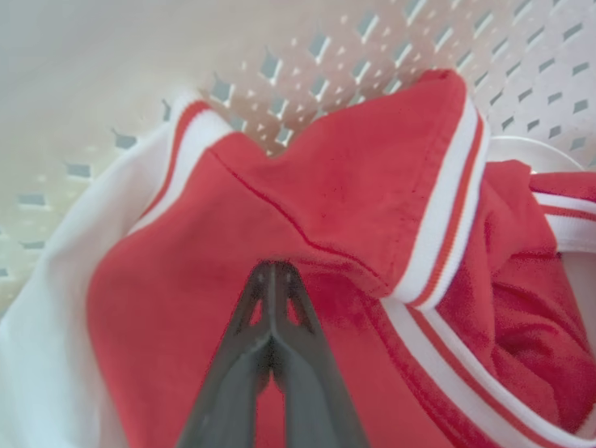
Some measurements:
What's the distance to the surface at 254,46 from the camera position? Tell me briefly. Estimated at 9.6 cm.
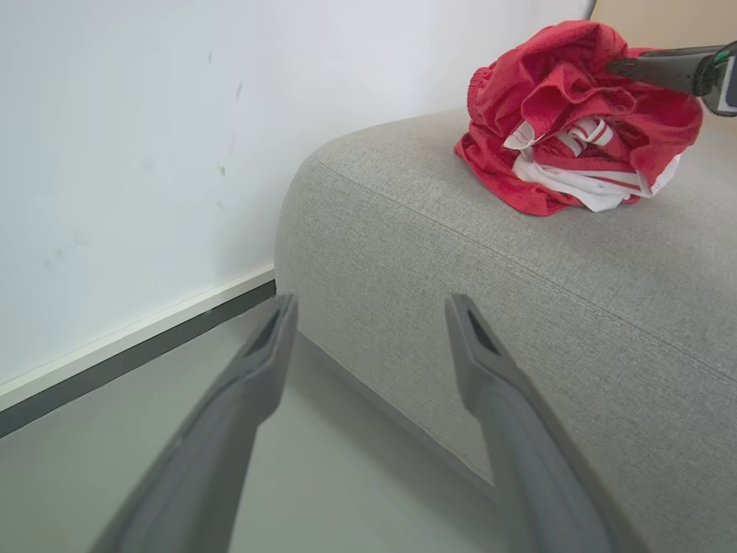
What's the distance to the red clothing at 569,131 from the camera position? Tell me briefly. Estimated at 30.5 cm.
